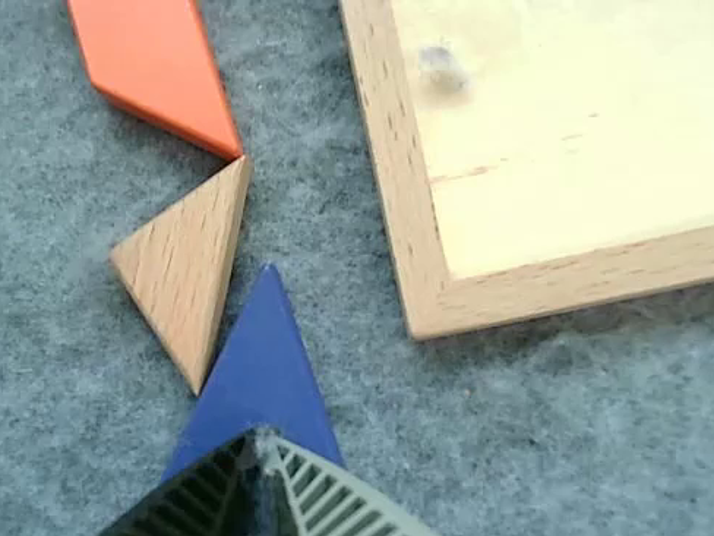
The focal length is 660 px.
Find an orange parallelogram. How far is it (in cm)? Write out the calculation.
Pixel: (152, 66)
Endpoints: (104, 94), (213, 59)
Span in pixels = sqrt((213 - 104)^2 + (94 - 59)^2) = 114 px
Physical span: about 2.3 cm
Distance from the camera = focal length * physical span / span in pixels = 660 * 2.3 / 114 = 13.3 cm
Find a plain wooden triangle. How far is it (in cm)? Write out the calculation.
Pixel: (185, 271)
Endpoints: (113, 251), (229, 276)
Span in pixels = sqrt((229 - 113)^2 + (276 - 251)^2) = 119 px
Physical span: about 2.4 cm
Distance from the camera = focal length * physical span / span in pixels = 660 * 2.4 / 119 = 13.3 cm
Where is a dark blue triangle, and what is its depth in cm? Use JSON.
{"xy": [261, 374], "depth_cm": 12.8}
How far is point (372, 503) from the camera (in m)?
0.10
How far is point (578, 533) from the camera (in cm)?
12.7
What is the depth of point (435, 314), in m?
0.12
